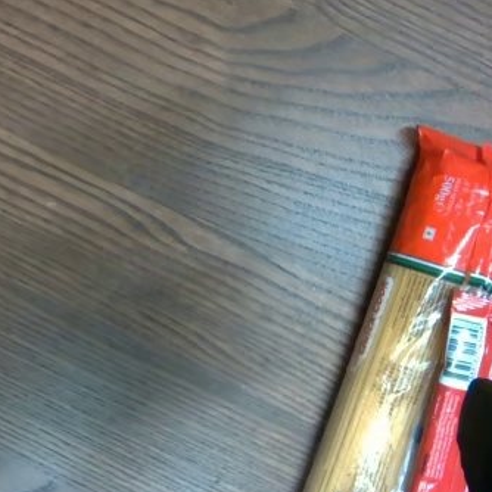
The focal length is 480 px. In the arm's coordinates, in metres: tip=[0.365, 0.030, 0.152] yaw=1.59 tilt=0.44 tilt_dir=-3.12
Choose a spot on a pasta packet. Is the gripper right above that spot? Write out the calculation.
Pasta packet: at (486, 230)
Going straight down, the gripper lands at: (199, 294)
Gap right in the picture ≈ 0.130 m
Gap up in the picture ≈ 0.036 m
Picture right, in the arm's axes = (cos(yaw), sin(yaw)) = (cos(1.59), sin(1.59)) = (-0.019, 1.000)
Picture up, in the arm's axes = (-sin(yaw), cos(yaw)) = (-1.000, -0.019)
Move = gap right · picture right + gap up · picture up = 0.130 · (-0.019, 1.000) + 0.036 · (-1.000, -0.019) = (-0.038, 0.129) m
Goal = tip + move = (0.365, 0.030) + (-0.038, 0.129) = (0.327, 0.159) m
Length of the move = √((-0.038)² + 0.129²) = 0.134 m
Lined up (within 0.02 m)? 0.134 ≥ 0.02, so no
